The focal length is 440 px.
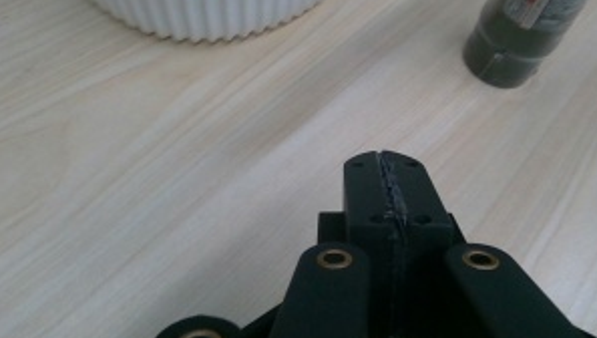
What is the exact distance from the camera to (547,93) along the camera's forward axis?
208 mm

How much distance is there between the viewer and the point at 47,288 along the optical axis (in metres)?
0.152

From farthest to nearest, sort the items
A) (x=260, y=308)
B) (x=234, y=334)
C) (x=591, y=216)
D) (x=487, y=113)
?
1. (x=487, y=113)
2. (x=591, y=216)
3. (x=260, y=308)
4. (x=234, y=334)

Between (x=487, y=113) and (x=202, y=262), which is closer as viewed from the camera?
(x=202, y=262)

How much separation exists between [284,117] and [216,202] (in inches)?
1.87

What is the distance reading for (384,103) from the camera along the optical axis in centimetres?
19.8

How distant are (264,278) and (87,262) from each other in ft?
0.197

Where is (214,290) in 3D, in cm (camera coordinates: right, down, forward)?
(-2.9, 4.2, 15.5)

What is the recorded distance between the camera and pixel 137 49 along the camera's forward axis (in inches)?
7.96

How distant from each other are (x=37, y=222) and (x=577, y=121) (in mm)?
235

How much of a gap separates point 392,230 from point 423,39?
16.6 centimetres

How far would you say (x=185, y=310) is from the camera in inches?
5.96

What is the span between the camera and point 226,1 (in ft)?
0.589

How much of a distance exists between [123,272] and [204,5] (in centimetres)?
10.6

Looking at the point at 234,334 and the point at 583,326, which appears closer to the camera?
the point at 234,334

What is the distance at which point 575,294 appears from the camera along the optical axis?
0.161 meters

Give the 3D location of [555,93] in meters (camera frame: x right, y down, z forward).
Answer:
(0.131, -0.038, 0.208)

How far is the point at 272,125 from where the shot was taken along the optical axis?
188 mm

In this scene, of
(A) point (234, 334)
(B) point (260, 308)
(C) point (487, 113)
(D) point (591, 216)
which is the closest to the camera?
(A) point (234, 334)

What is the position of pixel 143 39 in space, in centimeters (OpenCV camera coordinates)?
(-7.0, -5.9, 20.5)

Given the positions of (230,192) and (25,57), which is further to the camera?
(25,57)

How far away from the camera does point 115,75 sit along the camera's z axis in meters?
0.194
